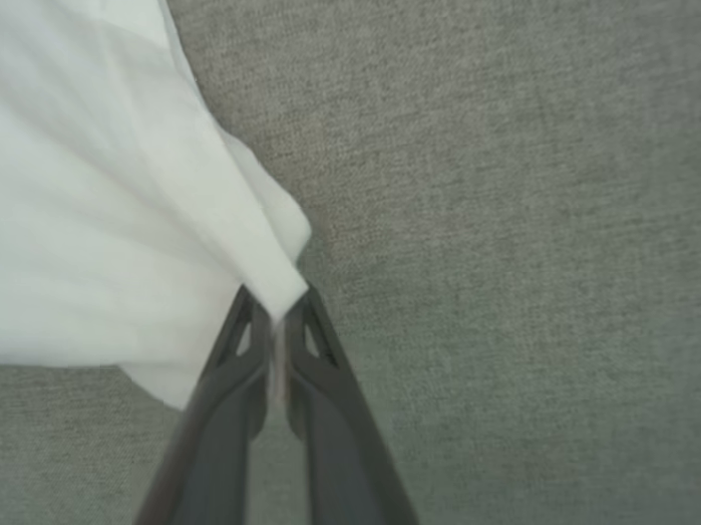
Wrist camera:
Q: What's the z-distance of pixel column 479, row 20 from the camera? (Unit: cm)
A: It's about 12.7 centimeters away.
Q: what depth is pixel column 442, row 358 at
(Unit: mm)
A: 141 millimeters or so.
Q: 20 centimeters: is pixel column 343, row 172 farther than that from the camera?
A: No
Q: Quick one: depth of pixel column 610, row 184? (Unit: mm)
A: Around 134 millimeters.
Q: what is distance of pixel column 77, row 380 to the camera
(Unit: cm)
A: I'd say 13.6 centimeters.
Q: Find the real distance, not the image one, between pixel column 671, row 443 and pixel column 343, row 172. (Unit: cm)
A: approx 11.5 centimeters
